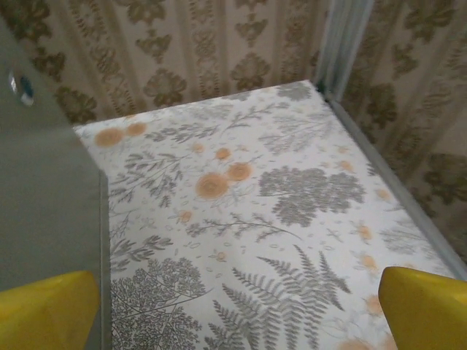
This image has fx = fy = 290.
Input: How far must the arm move sideways so the gripper is aligned with the floral cloth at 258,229? Reply in plain English.
Output: Approximately 27 millimetres to the right.
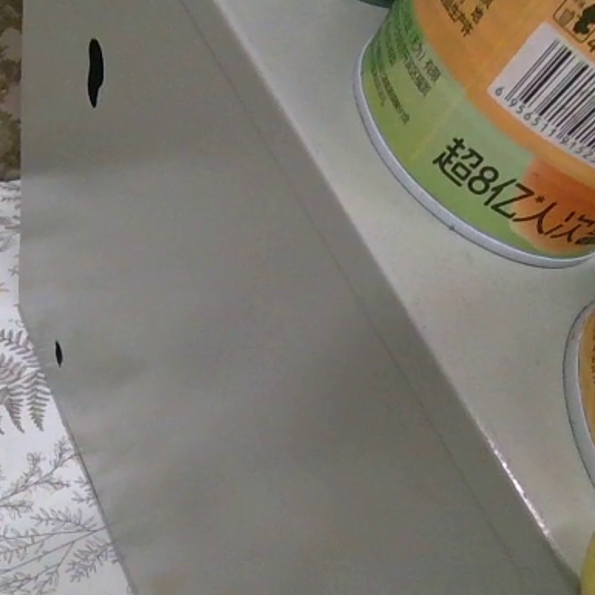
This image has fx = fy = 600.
Input: How far must the arm move sideways so the gripper is aligned with the plastic-lidded can at 538,104? Reply in plain English.
Output: Approximately 43 millimetres to the right.
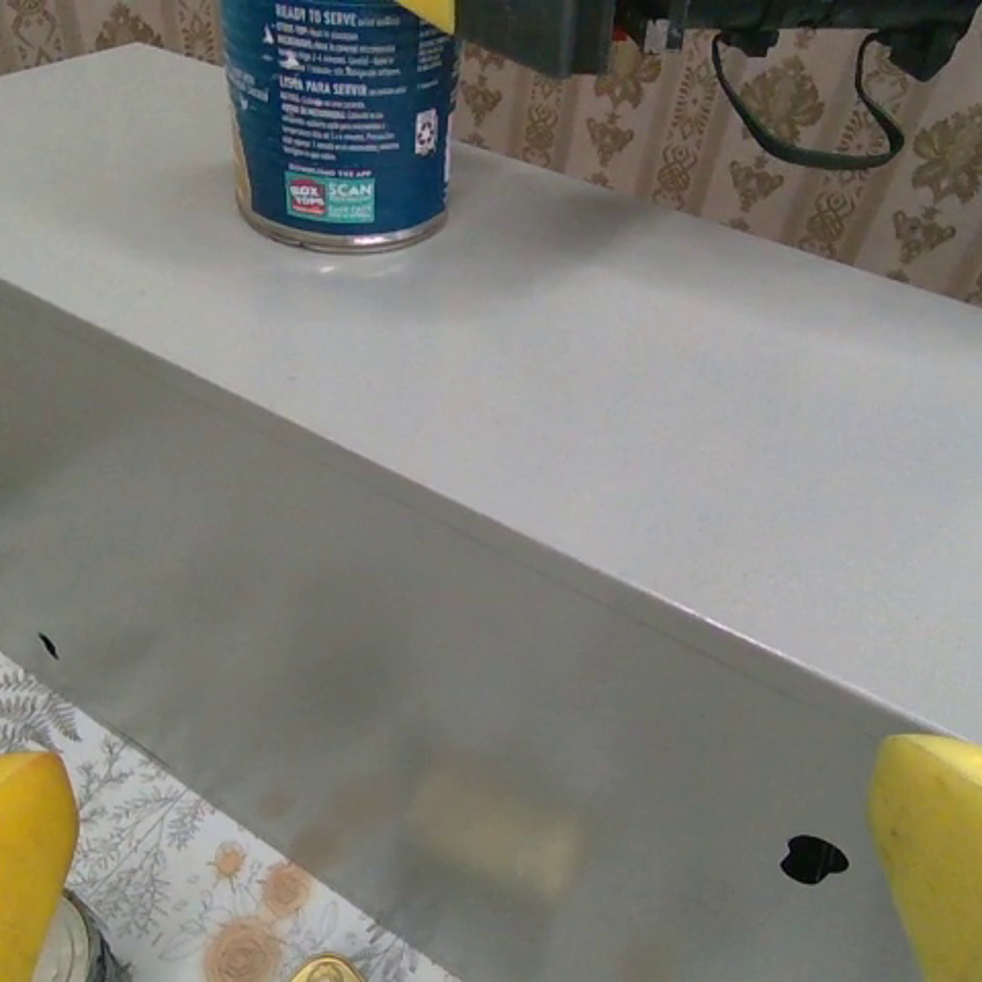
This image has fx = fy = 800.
Input: How far must the arm move sideways so the gripper is aligned with the silver-lidded can at 68,942? Reply in plain English.
Output: Approximately 169 millimetres to the left.
